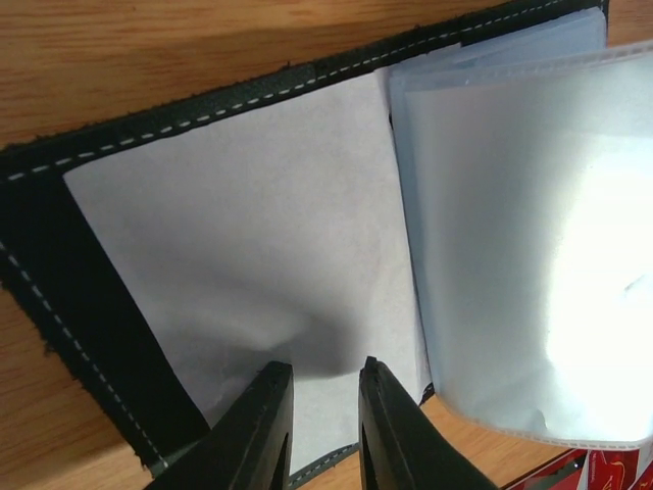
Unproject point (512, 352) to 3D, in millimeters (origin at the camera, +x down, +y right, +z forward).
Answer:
(26, 44, 92)

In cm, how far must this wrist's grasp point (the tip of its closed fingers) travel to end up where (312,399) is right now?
1.2

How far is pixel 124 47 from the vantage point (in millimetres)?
65

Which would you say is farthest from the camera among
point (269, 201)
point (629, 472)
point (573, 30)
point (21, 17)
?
point (629, 472)

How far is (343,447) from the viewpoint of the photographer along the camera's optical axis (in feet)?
0.382

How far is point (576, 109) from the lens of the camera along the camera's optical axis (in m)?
0.065

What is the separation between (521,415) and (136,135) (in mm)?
105

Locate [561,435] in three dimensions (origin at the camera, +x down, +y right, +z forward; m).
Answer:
(0.047, 0.058, 0.096)

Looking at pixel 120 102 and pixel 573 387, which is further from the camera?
pixel 573 387

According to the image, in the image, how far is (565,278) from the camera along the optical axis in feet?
0.261

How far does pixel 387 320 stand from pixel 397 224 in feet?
0.086

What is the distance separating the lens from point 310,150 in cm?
8.1

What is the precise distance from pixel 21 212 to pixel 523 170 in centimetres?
8.6

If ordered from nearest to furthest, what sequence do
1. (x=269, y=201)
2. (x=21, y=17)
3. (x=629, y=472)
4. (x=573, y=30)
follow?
(x=21, y=17) < (x=269, y=201) < (x=573, y=30) < (x=629, y=472)

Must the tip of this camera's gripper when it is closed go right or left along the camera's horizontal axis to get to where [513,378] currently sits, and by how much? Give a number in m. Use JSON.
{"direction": "right", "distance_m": 0.045}

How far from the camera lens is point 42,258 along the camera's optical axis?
0.067m

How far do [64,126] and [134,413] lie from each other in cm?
5.8

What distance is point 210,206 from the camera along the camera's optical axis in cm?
7.6

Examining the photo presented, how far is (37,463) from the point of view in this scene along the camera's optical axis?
0.257 feet

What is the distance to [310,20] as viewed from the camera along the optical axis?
78 mm

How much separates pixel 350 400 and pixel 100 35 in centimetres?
10.0

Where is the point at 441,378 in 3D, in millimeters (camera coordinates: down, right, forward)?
(39, 34, 114)

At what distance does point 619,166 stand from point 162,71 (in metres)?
0.080

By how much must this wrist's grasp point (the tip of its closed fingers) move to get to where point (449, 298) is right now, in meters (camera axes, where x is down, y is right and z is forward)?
(-0.020, 0.030, 0.001)

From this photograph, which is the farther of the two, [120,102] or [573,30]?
[573,30]

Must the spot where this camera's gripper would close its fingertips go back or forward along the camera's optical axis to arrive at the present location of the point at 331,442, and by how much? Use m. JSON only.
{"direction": "forward", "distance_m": 0.017}

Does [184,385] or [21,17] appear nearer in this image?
[21,17]
